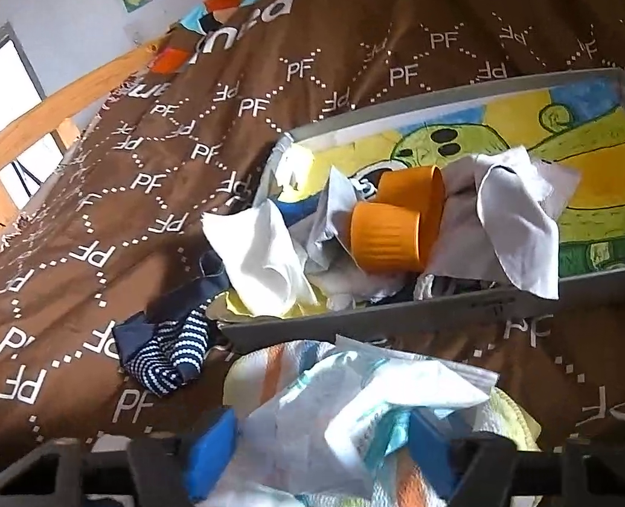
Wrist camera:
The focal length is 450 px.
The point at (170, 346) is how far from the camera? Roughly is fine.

27 centimetres

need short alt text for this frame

A gripper holds a clear plastic bag near a tray of cloths and orange cups on a brown printed cover.

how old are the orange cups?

Can't tell their age from a photo.

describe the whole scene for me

A grey-edged tray with a cartoon picture inside sits on a brown cover printed with white letters, holding crumpled cloths and two orange cups. A navy and white striped fabric item lies to its left, and in front of it the gripper is at a crumpled clear plastic piece over a striped cloth. A wooden rail and a bright window are at the upper left.

